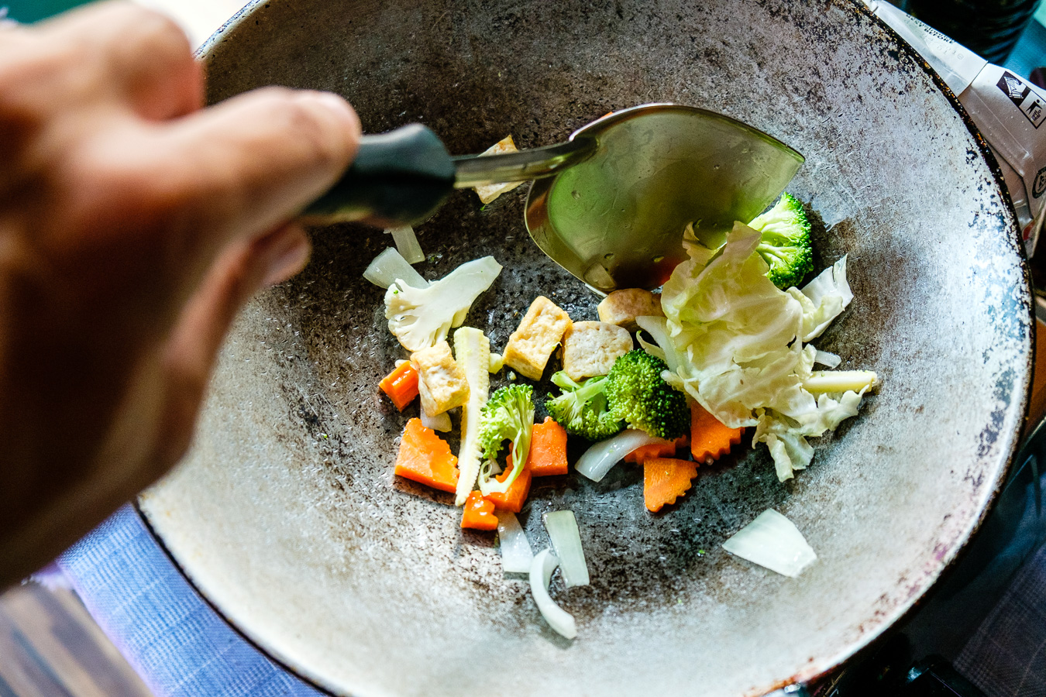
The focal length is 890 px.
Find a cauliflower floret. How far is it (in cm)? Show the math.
Pixel: (436, 303)
Opposite edges: (391, 331), (500, 265)
Apparent size = sqrt((500 - 391)^2 + (331 - 265)^2) = 127 px
Actual size: about 5.4 cm
Distance from the camera = focal length * actual size / apparent size = 890 * 5.4 / 127 = 37.8 cm
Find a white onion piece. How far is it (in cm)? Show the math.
Pixel: (772, 544)
Opposite edges: (734, 534), (816, 557)
Apparent size = sqrt((816 - 734)^2 + (557 - 534)^2) = 85 px
Actual size: about 2.9 cm
Distance from the camera = focal length * actual size / apparent size = 890 * 2.9 / 85 = 30.4 cm
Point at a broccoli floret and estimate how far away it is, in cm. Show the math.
Pixel: (786, 242)
Opposite edges: (782, 194), (789, 286)
Apparent size = sqrt((789 - 782)^2 + (286 - 194)^2) = 92 px
Actual size: about 3.6 cm
Distance from the camera = focal length * actual size / apparent size = 890 * 3.6 / 92 = 34.8 cm
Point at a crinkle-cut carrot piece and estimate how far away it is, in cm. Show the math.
Pixel: (426, 458)
Opposite edges: (403, 430), (453, 492)
Apparent size = sqrt((453 - 403)^2 + (492 - 430)^2) = 80 px
Actual size: about 3.1 cm
Distance from the camera = focal length * actual size / apparent size = 890 * 3.1 / 80 = 34.5 cm
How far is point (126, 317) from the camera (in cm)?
18.1
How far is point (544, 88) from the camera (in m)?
0.386
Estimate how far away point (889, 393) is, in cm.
31.5
